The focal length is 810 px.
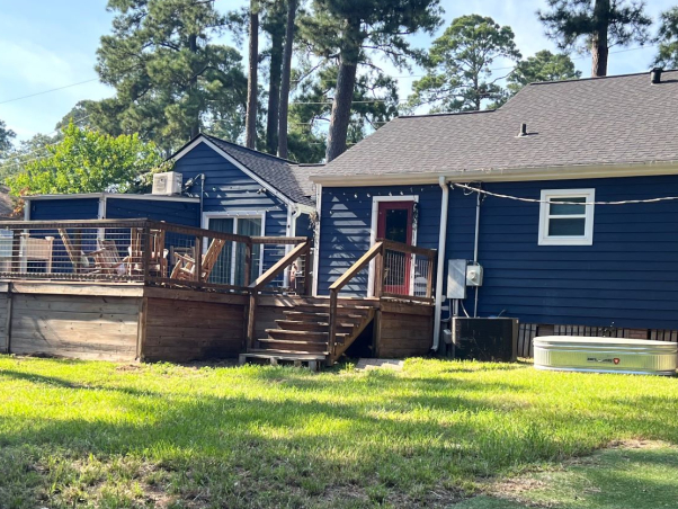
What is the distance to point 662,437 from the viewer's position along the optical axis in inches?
233

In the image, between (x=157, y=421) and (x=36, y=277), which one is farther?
(x=36, y=277)

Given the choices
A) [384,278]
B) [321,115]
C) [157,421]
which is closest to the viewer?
[157,421]

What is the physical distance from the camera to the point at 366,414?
6800 millimetres

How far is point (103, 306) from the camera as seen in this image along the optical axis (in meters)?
12.4

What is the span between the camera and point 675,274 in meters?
12.4

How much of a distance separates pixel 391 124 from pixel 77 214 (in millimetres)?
9284

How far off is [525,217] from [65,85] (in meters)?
31.1

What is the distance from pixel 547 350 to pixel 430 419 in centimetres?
507

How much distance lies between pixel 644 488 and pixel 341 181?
37.9ft

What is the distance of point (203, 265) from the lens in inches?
506

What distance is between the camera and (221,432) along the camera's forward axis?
5.87 meters

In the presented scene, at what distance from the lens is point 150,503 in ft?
14.1

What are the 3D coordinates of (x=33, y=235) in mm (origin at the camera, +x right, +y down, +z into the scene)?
(-6529, -369, 17876)

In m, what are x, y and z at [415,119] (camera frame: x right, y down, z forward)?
(1.65, -2.88, 17.58)

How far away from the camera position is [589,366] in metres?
10.7

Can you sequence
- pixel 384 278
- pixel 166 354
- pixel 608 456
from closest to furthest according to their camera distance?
pixel 608 456 < pixel 166 354 < pixel 384 278

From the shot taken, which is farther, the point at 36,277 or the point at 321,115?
the point at 321,115

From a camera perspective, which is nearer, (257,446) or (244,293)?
(257,446)

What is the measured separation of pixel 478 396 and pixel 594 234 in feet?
20.2

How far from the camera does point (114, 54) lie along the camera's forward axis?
111 feet

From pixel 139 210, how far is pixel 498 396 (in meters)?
15.2

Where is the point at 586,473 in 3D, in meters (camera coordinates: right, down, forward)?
(1.52, 1.35, 4.83)
